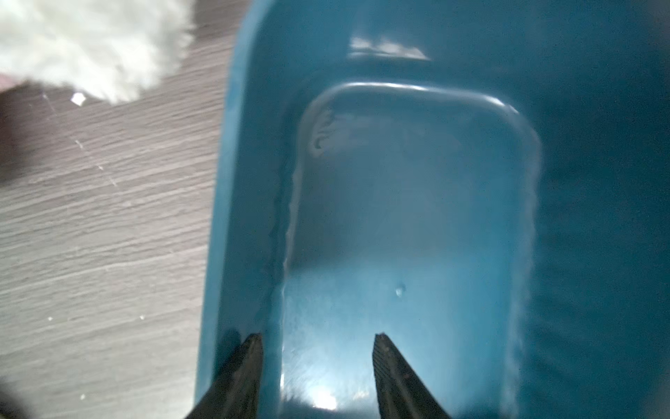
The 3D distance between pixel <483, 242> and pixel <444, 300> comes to 0.039 meters.
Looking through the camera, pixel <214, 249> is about 0.069 meters away.
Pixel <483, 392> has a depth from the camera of 0.136 meters.
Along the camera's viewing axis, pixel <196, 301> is 0.139 meters out.
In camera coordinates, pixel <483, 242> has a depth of 0.138 meters.
